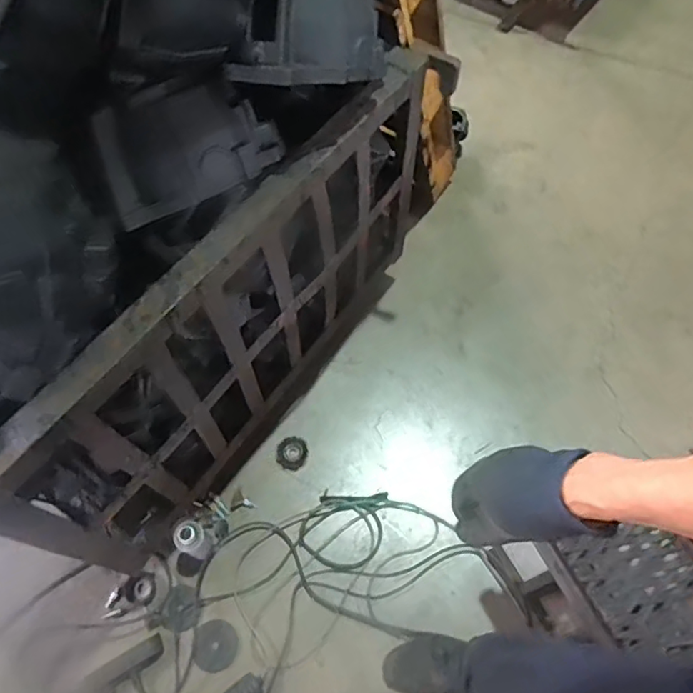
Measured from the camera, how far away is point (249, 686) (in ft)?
3.650

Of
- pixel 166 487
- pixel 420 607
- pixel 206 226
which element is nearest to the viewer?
pixel 206 226

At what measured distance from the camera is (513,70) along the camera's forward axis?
2.006 meters

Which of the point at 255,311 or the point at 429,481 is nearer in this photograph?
the point at 255,311

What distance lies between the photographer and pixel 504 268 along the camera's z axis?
1561 millimetres

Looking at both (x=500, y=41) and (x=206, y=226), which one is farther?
(x=500, y=41)

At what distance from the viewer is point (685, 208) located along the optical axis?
1724 millimetres

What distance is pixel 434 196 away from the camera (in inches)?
65.30

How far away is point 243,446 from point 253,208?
0.597 meters

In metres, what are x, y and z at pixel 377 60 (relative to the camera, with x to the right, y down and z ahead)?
(0.048, -0.440, 0.864)

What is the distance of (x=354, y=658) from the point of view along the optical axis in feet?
3.762

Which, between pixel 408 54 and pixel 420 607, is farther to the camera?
pixel 420 607

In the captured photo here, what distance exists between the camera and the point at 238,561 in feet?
3.981

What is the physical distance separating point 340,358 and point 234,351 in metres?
0.489

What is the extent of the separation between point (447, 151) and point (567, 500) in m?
1.316

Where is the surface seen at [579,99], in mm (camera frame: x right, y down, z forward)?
(825, -873, 1989)

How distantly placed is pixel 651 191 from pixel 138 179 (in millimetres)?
1629

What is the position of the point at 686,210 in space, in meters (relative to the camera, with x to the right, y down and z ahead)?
(1.041, -0.417, 1.723)

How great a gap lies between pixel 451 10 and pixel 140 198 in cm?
180.5

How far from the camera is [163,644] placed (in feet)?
3.738

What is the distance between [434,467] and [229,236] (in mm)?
783

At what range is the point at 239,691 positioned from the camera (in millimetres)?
1103

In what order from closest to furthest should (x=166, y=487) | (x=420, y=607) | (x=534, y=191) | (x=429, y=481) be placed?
(x=166, y=487) < (x=420, y=607) < (x=429, y=481) < (x=534, y=191)
